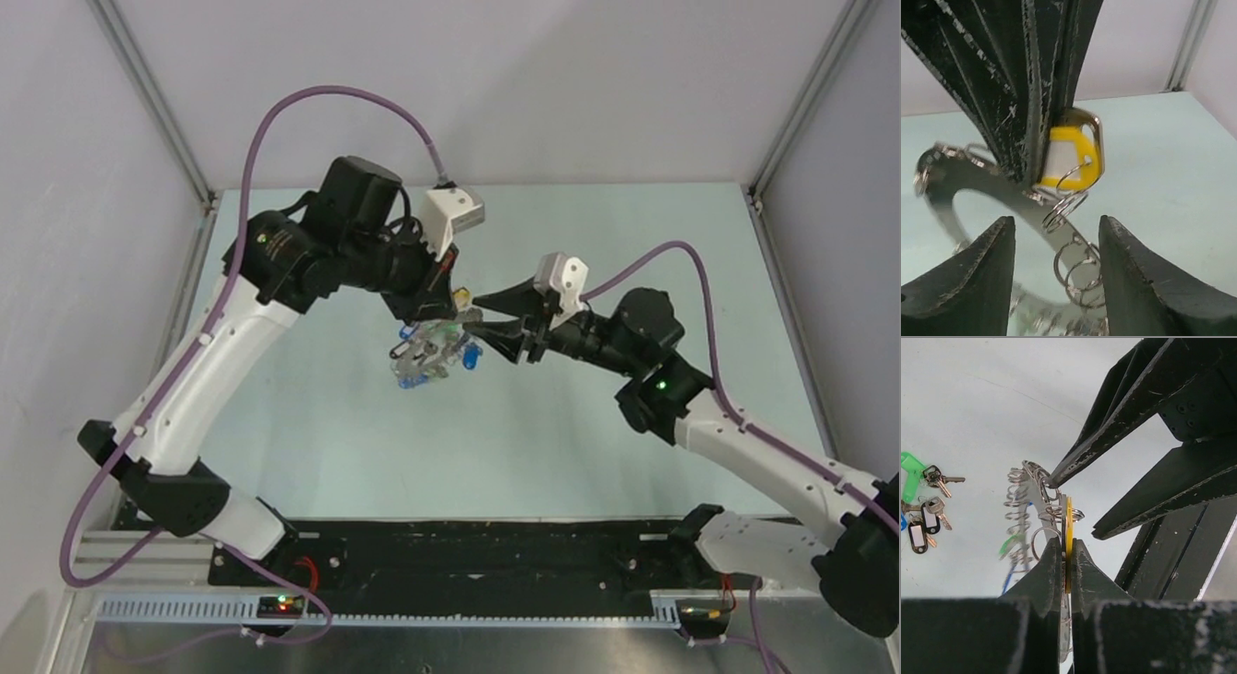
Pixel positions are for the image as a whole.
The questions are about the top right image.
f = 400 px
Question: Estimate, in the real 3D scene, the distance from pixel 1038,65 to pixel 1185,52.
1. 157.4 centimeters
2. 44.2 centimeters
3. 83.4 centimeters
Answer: 3.

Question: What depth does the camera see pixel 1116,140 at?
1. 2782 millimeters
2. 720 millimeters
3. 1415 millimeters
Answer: 2.

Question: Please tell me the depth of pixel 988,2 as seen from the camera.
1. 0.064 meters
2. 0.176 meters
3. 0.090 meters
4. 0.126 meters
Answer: 4.

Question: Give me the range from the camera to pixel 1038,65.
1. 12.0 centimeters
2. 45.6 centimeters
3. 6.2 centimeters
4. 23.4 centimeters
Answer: 1.

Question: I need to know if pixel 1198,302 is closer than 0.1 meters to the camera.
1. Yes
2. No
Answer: 1.

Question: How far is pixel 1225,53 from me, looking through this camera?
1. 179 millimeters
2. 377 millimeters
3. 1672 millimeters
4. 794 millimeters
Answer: 4.

